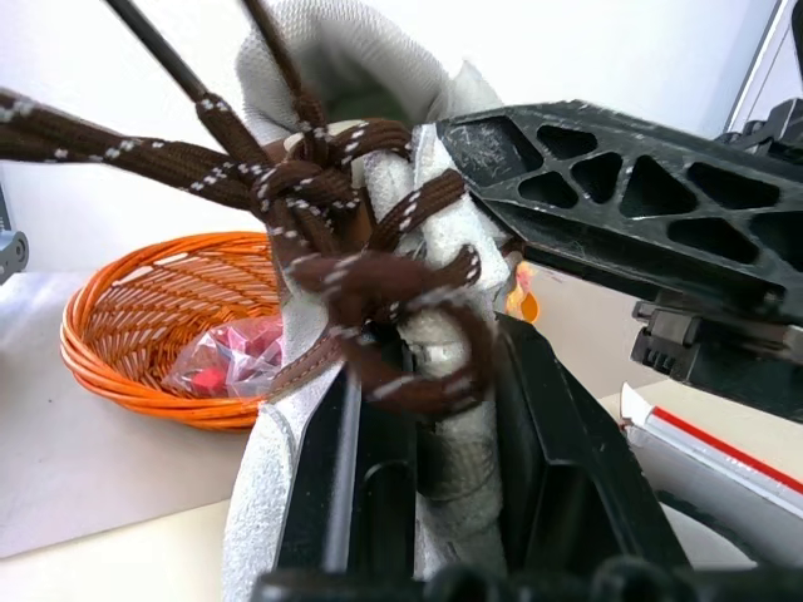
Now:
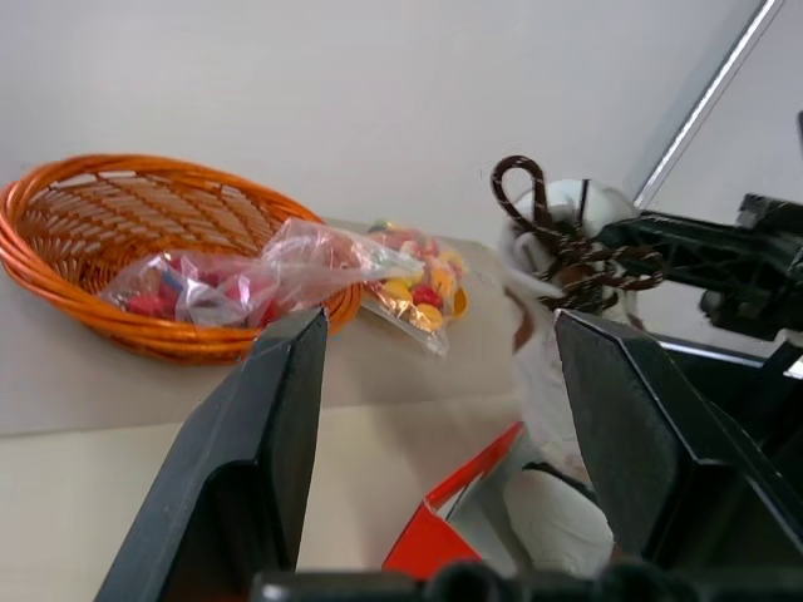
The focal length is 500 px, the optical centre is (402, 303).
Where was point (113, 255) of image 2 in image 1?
[178, 336]
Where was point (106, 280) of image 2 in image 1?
[172, 362]
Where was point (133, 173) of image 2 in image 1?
[185, 254]
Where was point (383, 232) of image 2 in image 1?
hidden
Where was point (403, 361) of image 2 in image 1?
hidden
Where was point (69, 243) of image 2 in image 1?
[137, 334]
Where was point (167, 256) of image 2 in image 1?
[218, 331]
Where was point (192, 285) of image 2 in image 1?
[238, 357]
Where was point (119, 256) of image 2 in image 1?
[184, 335]
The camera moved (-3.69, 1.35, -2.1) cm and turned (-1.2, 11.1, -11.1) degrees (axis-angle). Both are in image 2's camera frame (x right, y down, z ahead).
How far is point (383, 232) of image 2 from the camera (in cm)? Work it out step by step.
Match in image 1: hidden, so can't triangulate
Estimated depth ≈ 60.3 cm
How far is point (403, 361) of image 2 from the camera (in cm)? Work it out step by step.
Match in image 1: hidden, so can't triangulate
Estimated depth ≈ 47.8 cm
